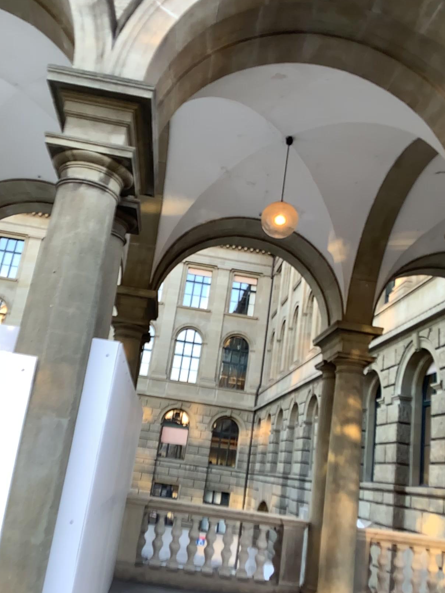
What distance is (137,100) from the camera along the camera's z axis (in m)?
3.45

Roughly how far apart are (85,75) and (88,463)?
7.31 feet

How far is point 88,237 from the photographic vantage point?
10.7ft

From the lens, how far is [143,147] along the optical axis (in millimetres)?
3616

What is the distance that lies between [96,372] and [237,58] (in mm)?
2789

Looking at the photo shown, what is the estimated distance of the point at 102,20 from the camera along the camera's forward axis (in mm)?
3565

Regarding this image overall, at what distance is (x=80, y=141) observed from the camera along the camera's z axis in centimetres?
334

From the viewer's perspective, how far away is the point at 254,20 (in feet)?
14.1

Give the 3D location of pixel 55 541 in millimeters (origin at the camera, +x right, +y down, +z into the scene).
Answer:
(-847, 1240, 2965)

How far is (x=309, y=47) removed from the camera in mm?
4694

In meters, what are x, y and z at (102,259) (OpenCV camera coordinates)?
(-0.70, -0.21, 3.41)

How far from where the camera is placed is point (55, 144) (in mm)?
3356

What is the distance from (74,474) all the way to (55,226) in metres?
1.36

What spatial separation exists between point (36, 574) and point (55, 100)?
8.58 ft

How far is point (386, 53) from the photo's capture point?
4533mm

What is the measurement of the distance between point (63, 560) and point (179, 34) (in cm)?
323

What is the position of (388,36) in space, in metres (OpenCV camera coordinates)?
(1.26, -1.96, 4.39)
